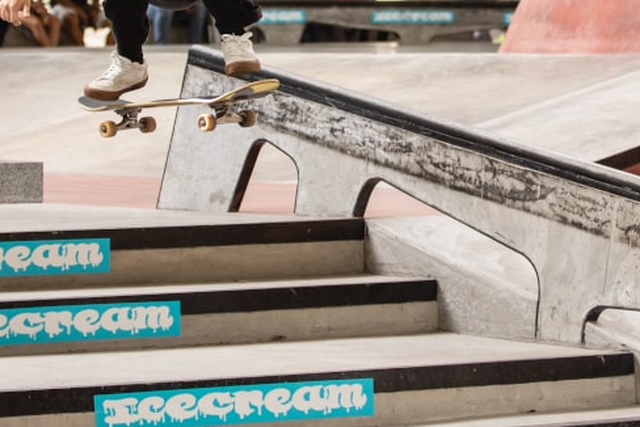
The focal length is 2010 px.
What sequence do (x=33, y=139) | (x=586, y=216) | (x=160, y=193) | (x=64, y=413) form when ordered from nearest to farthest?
(x=64, y=413), (x=586, y=216), (x=160, y=193), (x=33, y=139)

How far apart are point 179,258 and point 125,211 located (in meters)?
1.02

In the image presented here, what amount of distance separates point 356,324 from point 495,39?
16477 millimetres

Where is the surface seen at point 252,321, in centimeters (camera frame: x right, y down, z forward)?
(-27, 43, 800)

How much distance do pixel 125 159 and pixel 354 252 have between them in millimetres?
4251

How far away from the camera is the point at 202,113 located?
9290 millimetres

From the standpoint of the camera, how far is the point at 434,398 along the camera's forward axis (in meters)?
7.29

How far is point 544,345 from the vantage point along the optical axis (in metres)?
8.07

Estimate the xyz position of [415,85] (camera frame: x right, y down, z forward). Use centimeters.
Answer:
(67, -90, 1413)

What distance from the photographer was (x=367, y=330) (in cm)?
833

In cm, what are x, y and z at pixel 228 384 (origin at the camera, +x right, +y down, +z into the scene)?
(-31, 59, 699)

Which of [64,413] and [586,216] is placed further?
[586,216]

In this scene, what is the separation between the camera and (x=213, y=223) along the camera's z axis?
8627 millimetres

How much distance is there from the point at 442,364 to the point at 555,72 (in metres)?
6.64

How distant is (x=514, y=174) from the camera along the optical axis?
8203mm

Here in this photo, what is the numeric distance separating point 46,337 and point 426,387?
4.97 feet

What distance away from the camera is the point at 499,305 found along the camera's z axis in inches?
327

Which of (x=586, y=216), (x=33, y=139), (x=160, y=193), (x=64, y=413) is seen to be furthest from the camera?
(x=33, y=139)

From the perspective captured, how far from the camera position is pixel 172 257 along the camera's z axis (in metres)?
8.47

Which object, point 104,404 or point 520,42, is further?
point 520,42

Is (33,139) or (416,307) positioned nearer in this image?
(416,307)

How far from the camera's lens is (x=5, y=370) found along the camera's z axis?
7116 mm

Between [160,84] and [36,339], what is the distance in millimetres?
7080
